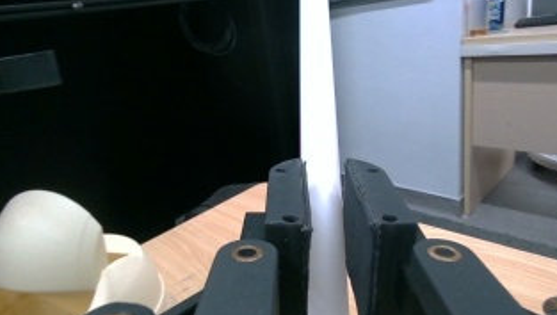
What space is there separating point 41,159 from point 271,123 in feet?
2.967

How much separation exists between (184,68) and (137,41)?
20.8 cm

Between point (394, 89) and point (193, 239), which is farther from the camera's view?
point (394, 89)

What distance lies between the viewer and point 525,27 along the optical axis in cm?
139.5

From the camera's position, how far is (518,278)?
420mm

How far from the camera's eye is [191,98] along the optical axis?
64.41 inches

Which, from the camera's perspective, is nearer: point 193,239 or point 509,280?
point 509,280

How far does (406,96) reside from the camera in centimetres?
161.7

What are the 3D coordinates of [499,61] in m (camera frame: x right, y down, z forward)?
(0.777, -0.338, 1.338)

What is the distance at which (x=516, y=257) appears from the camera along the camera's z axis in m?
0.454

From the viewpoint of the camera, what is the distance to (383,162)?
182.7 cm

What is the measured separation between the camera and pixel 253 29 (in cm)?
162.1

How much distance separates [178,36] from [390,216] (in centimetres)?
162.2

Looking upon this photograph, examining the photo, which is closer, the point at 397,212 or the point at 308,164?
the point at 397,212

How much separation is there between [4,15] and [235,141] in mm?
958

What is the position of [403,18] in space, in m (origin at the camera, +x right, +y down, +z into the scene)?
(0.489, -0.544, 1.511)

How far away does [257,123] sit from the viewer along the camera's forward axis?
1861 mm

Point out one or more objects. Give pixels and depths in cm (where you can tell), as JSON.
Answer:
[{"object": "stick", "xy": [319, 114], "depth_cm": 12.1}, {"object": "pot", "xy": [48, 296]}]
